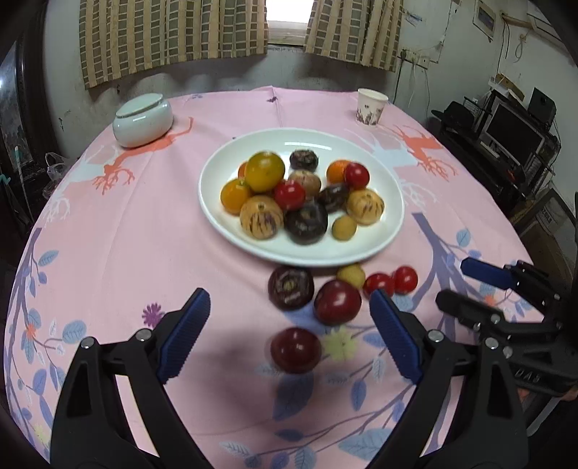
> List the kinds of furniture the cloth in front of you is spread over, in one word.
Table
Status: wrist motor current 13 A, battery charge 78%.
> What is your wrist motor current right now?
13 A
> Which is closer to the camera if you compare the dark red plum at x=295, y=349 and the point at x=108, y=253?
The dark red plum
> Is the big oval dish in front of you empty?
No, it has a pile of round items in it.
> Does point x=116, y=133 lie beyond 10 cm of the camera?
Yep
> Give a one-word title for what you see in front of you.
Fruit
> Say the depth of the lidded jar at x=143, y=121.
Approx. 31.8 cm
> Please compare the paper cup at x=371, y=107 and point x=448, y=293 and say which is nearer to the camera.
Point x=448, y=293
